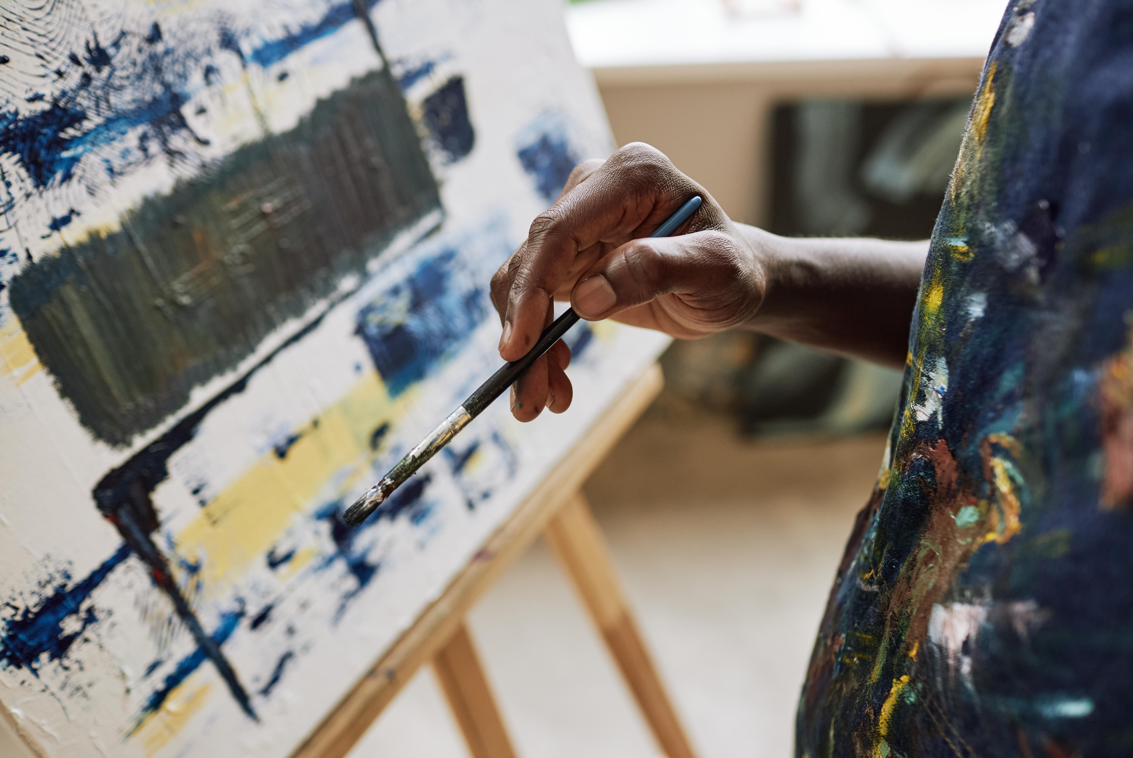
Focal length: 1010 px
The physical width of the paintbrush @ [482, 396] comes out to 0.7 cm.
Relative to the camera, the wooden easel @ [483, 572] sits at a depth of 56.3 cm.
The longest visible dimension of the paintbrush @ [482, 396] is 19.3 cm.
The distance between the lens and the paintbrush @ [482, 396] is 41.1 cm.
